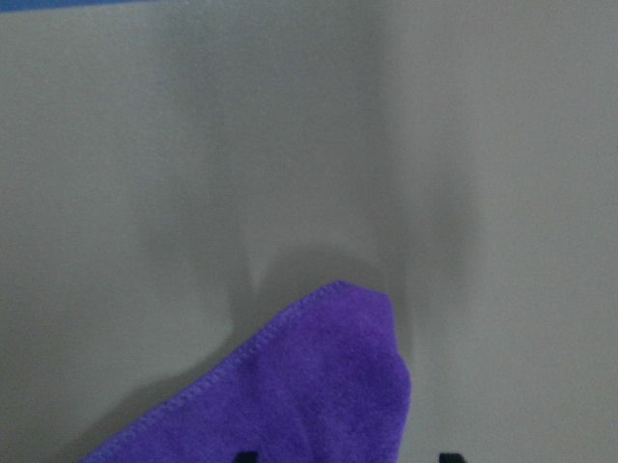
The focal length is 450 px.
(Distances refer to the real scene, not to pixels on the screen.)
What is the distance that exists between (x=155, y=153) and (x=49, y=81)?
0.159 feet

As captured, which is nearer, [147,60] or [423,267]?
[147,60]

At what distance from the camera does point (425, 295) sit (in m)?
0.202

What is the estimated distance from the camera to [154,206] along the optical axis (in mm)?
185

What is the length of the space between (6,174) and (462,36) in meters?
0.197

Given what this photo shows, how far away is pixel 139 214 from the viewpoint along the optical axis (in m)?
0.184

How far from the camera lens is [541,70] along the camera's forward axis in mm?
200

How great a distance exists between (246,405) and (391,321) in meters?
0.070

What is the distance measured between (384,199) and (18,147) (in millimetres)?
151

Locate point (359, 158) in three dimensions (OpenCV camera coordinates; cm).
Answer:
(2.1, -3.1, 19.3)

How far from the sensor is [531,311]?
20.9cm

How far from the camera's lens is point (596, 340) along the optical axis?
0.703 feet

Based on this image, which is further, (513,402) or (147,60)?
(513,402)

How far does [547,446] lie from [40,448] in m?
0.232

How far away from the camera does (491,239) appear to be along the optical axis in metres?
0.204

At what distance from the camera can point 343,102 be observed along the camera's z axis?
19.0 cm

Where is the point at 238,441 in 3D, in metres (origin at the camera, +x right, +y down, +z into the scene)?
(-0.030, 0.088, 0.185)

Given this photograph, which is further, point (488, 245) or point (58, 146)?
point (488, 245)

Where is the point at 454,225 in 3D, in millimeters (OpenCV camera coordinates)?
(65, -2, 201)

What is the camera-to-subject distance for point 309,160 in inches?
7.52

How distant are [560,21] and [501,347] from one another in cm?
15.0
